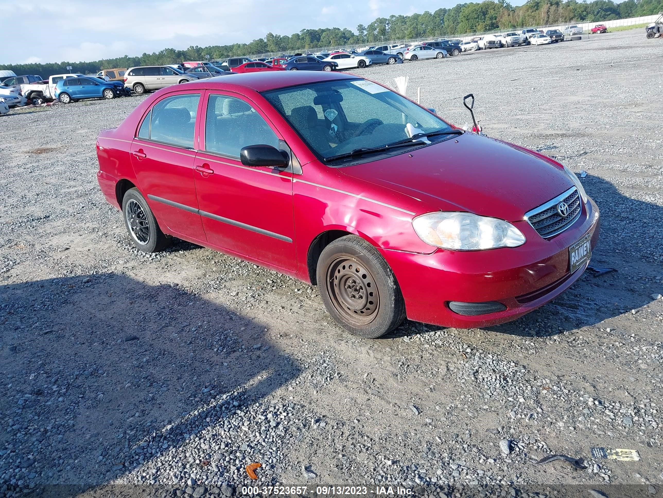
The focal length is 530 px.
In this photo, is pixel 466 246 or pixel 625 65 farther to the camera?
pixel 625 65

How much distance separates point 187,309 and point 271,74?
225cm

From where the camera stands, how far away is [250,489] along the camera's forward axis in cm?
261

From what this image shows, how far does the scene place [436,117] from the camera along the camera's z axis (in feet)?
16.2

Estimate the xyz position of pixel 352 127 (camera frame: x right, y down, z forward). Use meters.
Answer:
(0.18, -1.00, 4.32)

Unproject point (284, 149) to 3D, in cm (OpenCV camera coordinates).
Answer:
(-36, -75, 400)

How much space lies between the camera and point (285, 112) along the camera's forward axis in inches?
164

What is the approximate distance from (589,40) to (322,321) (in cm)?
5473

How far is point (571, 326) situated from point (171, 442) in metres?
2.77

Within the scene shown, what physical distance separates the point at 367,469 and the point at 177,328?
2.16 meters

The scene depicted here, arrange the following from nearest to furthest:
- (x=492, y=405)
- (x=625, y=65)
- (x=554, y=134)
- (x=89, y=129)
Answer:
(x=492, y=405)
(x=554, y=134)
(x=89, y=129)
(x=625, y=65)

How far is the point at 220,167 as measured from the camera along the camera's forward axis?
14.5 ft

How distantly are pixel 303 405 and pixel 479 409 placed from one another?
3.40ft

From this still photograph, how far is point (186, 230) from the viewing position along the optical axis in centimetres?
512

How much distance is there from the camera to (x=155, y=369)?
368cm

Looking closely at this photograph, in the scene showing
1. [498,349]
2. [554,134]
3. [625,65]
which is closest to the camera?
[498,349]

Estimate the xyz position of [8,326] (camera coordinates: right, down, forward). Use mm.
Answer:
(-2741, 659, 4465)

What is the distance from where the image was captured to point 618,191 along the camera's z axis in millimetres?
6469

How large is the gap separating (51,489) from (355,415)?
1.64 m

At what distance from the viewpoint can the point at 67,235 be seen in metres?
6.63

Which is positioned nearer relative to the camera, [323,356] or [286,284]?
[323,356]

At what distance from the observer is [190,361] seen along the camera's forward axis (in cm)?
374
